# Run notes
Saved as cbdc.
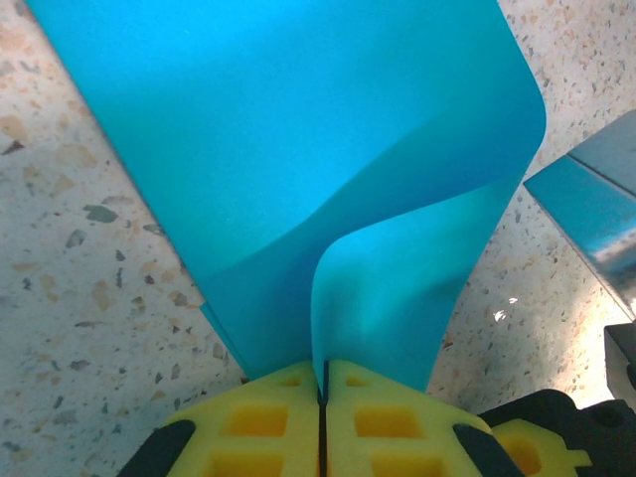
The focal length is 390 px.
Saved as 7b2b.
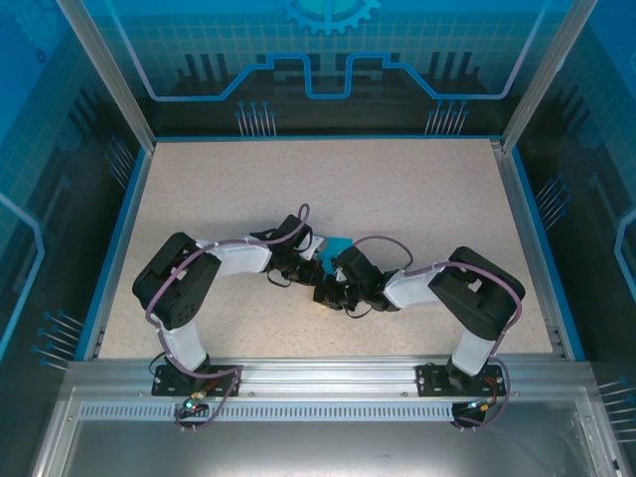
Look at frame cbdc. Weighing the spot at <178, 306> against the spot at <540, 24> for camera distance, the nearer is the spot at <178, 306>.
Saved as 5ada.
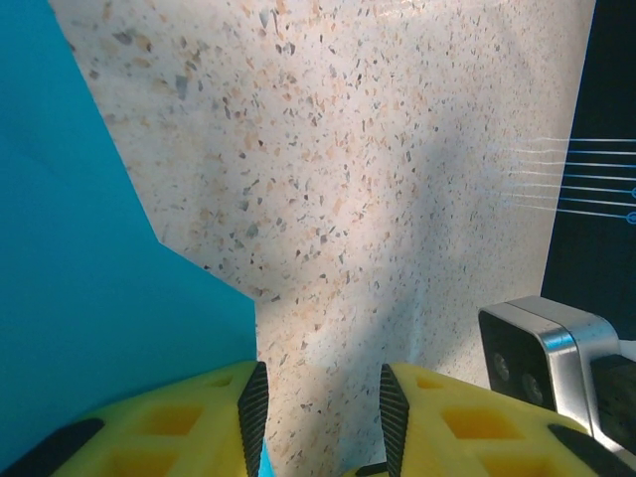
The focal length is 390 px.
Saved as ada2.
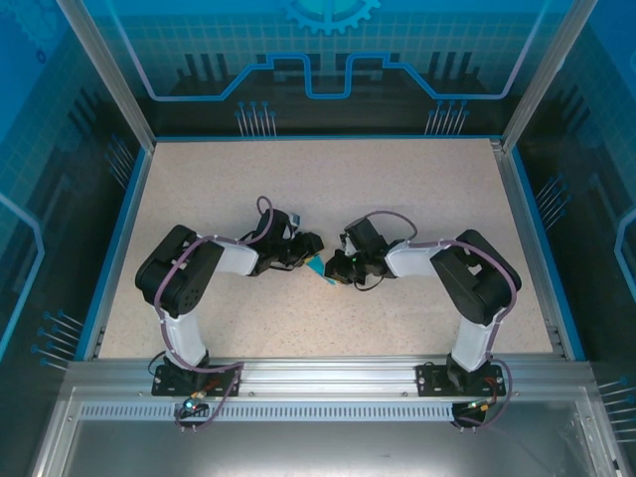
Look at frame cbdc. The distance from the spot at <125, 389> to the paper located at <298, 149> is 0.060 metres.
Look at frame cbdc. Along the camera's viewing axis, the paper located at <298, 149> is 0.084 metres out.
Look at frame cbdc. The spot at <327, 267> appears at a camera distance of 0.088 metres.
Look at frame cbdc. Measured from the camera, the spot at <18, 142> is 0.062 metres away.
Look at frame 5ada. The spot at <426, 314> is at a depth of 0.197 metres.
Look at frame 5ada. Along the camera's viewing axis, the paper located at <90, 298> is 0.062 metres out.
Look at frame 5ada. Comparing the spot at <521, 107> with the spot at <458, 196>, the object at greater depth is the spot at <521, 107>.
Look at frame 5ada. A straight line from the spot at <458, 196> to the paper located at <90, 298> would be 0.186 metres long.
